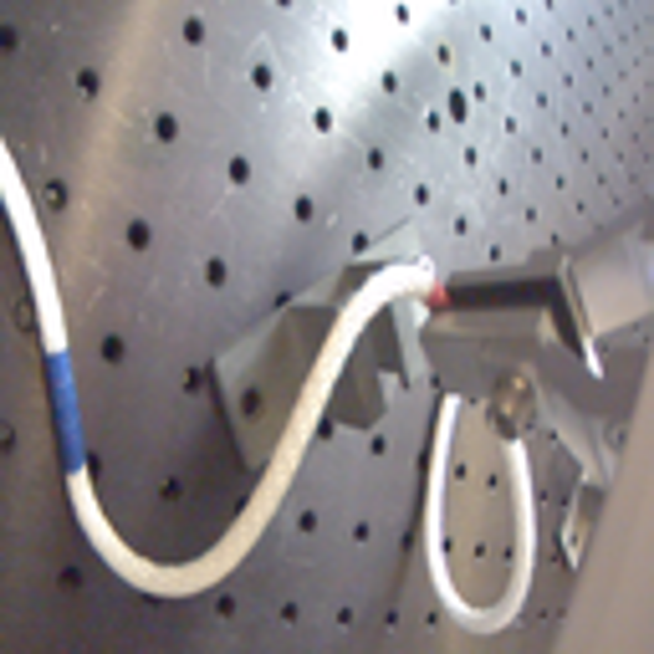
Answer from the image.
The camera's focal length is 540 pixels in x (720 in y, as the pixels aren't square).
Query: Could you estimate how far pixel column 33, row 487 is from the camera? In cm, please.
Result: Its depth is about 12.0 centimeters.
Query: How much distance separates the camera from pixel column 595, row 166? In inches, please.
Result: Estimated at 11.3 inches.
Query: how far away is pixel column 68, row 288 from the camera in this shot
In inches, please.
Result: About 4.9 inches.
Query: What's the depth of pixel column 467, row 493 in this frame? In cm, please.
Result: Roughly 21.9 centimeters.
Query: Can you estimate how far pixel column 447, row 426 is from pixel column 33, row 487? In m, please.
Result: I'd say 0.147 meters.
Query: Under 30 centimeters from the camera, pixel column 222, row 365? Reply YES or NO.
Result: YES
